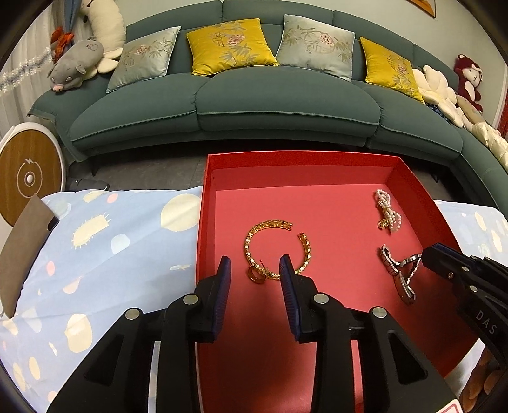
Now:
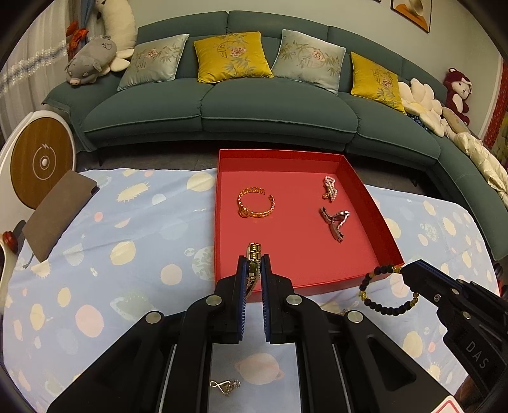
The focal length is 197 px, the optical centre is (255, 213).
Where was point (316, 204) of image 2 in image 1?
[370, 239]
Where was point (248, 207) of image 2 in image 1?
[264, 263]
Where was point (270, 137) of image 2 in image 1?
[281, 133]
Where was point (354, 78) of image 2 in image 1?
[367, 64]
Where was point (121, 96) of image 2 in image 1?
[108, 98]
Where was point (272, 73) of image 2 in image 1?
[276, 61]
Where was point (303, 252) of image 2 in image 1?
hidden
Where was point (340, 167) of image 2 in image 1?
[395, 175]
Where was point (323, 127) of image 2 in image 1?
[342, 118]
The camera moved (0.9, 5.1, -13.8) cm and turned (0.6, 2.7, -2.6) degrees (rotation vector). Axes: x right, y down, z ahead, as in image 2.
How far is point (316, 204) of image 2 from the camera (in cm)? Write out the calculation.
Same point in image 1: (370, 239)
Lens distortion: too large to triangulate
Estimated depth ≈ 32.3 cm
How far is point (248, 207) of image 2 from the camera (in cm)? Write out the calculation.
Same point in image 1: (264, 263)
Lens distortion: small
Corrected for the turn = (264, 263) rotated by (-0.6, -2.7, 2.6) degrees = (252, 265)
Parallax in y = 265 - 207 = 58 px
Pixels from centre = 265 - 213 = 52 px
Depth = (focal length * move down - pixels from centre * move ahead) / parallax = (197 * 5.1 - 52 * (-13.8)) / 58 = (1004.7 - (-717.6)) / 58 = 1722.3 / 58 = 29.7 cm
